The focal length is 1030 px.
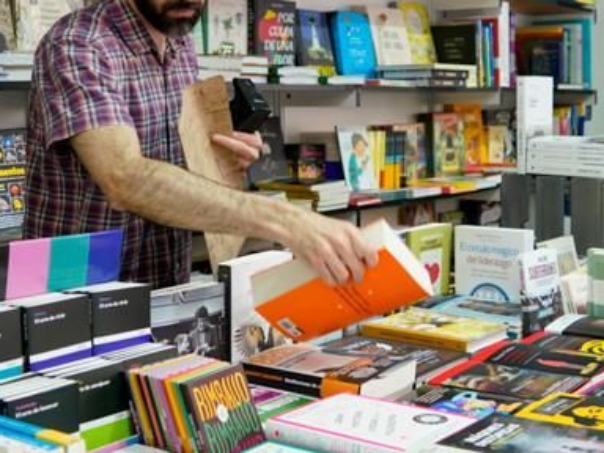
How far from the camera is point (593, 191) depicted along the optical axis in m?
3.07

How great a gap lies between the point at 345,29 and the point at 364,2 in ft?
1.51

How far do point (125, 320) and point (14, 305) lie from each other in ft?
0.65

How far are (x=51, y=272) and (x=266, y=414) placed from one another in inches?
16.5

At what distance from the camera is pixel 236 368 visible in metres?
1.52

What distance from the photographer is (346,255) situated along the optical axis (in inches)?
64.1

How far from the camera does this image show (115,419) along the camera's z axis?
4.95 feet

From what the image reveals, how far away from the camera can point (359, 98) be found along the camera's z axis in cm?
471

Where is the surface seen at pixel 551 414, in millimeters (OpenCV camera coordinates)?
(367, 273, 1546)

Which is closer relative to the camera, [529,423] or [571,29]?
[529,423]

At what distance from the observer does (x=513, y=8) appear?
597 centimetres

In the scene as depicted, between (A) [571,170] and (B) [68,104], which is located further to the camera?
(A) [571,170]

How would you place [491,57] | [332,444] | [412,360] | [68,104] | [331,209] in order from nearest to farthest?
[332,444] → [412,360] → [68,104] → [331,209] → [491,57]

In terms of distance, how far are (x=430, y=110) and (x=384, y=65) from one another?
682 mm

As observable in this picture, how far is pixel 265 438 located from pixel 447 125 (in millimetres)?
3808

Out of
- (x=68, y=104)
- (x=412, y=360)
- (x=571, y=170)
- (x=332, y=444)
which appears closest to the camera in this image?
(x=332, y=444)

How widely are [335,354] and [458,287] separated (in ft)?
2.01

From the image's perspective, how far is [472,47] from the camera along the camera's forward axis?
5.22 m

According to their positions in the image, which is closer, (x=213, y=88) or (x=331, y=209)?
(x=213, y=88)

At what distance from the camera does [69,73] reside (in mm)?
2224

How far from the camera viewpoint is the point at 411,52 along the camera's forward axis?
5.07m

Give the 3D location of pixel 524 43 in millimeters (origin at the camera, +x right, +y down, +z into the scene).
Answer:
(1337, -1101, 6104)

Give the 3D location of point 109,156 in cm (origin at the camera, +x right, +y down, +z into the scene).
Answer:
(-40, -15, 213)
